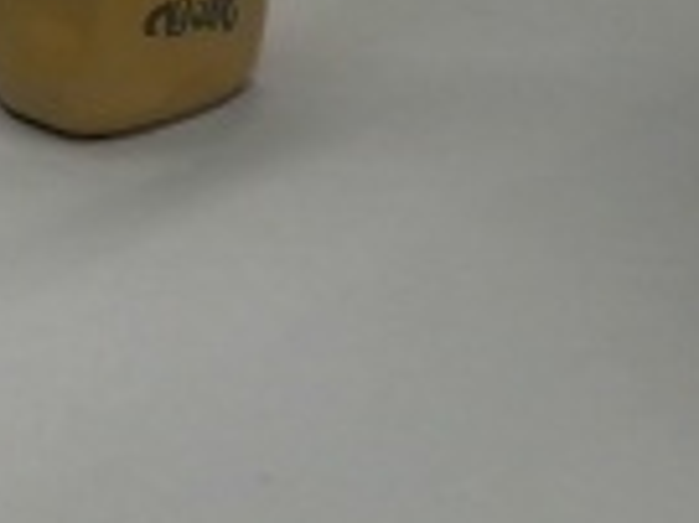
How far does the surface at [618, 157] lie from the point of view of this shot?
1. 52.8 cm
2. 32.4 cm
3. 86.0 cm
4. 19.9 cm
2
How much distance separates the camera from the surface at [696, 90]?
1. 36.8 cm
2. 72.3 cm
1
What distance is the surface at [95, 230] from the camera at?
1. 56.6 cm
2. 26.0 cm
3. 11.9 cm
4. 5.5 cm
2
